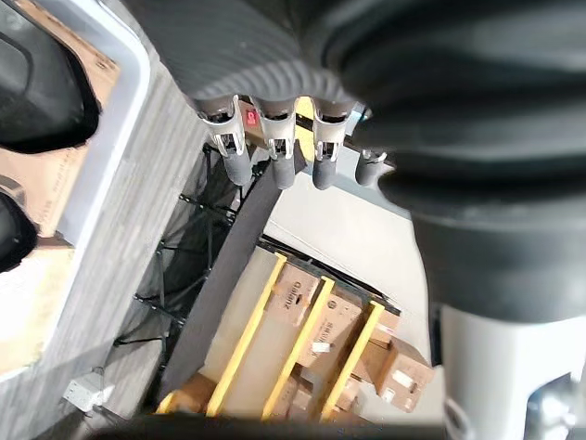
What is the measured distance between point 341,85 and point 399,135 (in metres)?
0.023

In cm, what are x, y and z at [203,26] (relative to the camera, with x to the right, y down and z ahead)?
(-2.2, -4.8, 7.2)

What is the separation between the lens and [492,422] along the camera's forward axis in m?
0.059

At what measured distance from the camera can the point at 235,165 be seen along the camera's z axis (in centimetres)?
16.7

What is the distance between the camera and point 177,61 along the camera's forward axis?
0.086m

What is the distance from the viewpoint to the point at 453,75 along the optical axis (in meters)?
0.050

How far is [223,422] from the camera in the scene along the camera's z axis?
0.085 m

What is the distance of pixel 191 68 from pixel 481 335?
10.5 centimetres

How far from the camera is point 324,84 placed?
0.284 feet

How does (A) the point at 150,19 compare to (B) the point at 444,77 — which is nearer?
(B) the point at 444,77

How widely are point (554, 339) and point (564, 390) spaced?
0.012m

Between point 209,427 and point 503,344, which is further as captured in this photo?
point 209,427

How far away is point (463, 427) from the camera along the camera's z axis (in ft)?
0.218

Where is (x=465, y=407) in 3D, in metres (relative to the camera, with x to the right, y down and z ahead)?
(0.041, 0.044, 0.063)

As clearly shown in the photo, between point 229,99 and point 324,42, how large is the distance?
5.3 cm

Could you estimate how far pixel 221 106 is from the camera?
10.8 cm

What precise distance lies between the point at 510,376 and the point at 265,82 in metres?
0.099

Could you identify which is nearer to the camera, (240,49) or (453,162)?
(453,162)

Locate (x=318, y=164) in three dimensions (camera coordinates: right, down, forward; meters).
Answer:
(0.017, -0.035, 0.181)

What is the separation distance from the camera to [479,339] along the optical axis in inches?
2.27
